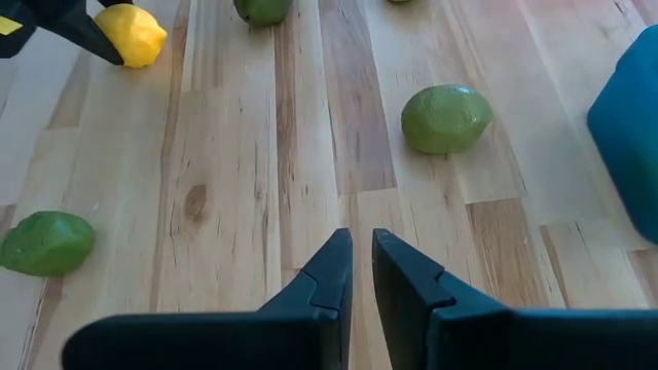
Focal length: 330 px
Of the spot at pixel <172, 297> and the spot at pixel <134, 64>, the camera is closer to the spot at pixel <172, 297>.
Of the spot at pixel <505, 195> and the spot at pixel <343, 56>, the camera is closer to the spot at pixel <505, 195>.
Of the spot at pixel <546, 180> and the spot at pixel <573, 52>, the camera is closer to the spot at pixel <546, 180>.
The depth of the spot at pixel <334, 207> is 24cm.
